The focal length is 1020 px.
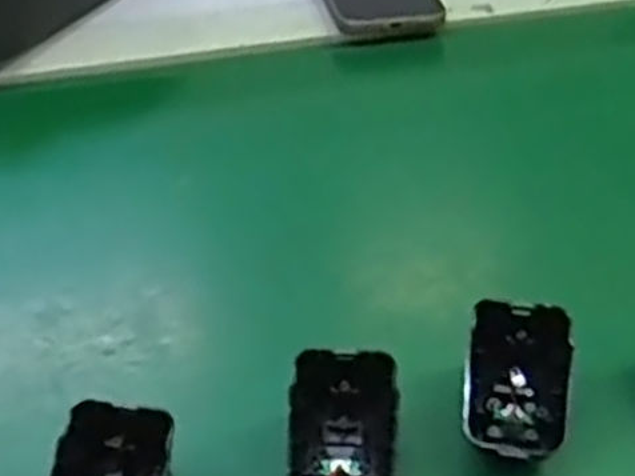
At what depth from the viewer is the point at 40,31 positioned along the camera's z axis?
67.5 cm

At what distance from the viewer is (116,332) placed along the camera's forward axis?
1.609 ft

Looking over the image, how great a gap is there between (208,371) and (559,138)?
661mm

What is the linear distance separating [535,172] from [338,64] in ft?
1.377

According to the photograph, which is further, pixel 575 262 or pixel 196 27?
pixel 575 262

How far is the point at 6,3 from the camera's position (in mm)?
643

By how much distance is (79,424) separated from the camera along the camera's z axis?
0.401 meters

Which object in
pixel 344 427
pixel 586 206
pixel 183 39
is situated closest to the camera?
pixel 344 427

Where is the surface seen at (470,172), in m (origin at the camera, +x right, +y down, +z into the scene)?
(0.158, -0.068, 1.055)

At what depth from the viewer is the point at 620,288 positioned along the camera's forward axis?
1093 mm

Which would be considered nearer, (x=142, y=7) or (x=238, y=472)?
(x=238, y=472)

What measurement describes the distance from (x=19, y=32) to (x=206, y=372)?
0.298 m

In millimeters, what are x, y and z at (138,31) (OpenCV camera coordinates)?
(-123, -141, 696)

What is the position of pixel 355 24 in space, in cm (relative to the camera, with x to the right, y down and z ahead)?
(2.6, -14.4, 69.1)

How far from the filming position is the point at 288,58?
2.330 feet

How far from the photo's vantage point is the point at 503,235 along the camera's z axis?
110.4cm

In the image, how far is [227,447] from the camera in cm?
44.8

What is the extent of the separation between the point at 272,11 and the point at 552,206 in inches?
18.88

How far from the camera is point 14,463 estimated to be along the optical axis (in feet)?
1.423

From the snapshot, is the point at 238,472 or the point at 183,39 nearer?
the point at 238,472

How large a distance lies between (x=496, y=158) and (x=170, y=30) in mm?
469

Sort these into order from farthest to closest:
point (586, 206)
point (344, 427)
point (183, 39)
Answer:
point (586, 206) → point (183, 39) → point (344, 427)

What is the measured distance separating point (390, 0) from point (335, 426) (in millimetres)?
380
